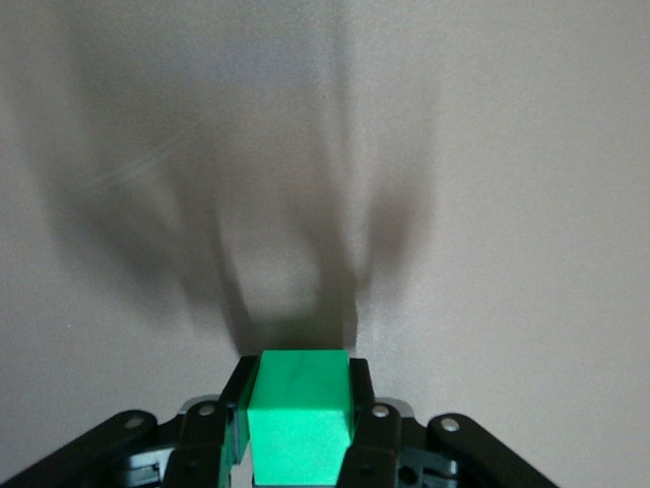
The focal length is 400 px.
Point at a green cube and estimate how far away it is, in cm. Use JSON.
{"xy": [301, 401], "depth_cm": 13.3}
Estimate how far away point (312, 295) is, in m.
0.158
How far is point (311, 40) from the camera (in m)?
0.124
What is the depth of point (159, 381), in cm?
17.1
